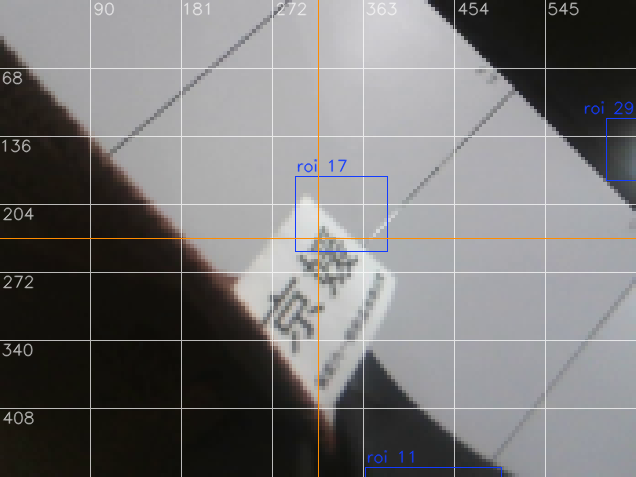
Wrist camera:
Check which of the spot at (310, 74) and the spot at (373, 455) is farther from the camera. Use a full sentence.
Of the pair the spot at (310, 74) and the spot at (373, 455), the one farther out is the spot at (310, 74).
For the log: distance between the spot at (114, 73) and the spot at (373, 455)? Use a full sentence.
Measured point to point, the spot at (114, 73) and the spot at (373, 455) are 32.6 cm apart.
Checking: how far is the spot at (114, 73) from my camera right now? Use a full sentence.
From where the picture was taken, the spot at (114, 73) is about 32.9 cm away.
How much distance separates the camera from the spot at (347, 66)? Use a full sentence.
The camera is separated from the spot at (347, 66) by 34.4 cm.
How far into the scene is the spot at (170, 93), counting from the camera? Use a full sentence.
From where the picture was taken, the spot at (170, 93) is about 33.1 cm away.
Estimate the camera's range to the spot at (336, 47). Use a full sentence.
The spot at (336, 47) has a depth from the camera of 34.6 cm.
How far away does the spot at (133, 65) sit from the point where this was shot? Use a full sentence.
The z-distance from the camera to the spot at (133, 65) is 33.1 cm.
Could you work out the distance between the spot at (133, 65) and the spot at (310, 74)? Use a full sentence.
The estimated distance from the spot at (310, 74) to the spot at (133, 65) is 11.7 cm.
